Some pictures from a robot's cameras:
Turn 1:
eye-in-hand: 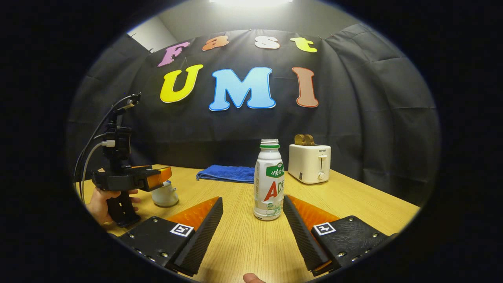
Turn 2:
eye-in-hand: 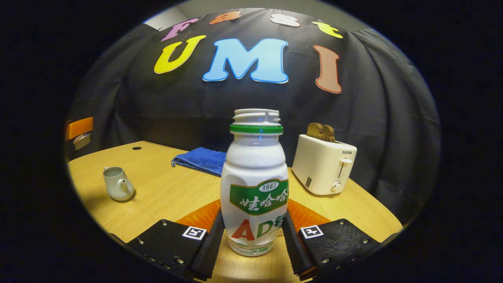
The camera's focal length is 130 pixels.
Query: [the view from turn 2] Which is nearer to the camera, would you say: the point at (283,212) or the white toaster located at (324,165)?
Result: point at (283,212)
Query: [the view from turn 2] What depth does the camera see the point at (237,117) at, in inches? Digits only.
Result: 3.4
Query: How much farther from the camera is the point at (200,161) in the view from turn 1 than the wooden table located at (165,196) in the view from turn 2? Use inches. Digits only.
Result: 17.9
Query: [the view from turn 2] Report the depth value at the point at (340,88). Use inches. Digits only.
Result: 16.0
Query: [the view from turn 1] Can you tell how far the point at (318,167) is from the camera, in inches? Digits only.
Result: 16.1
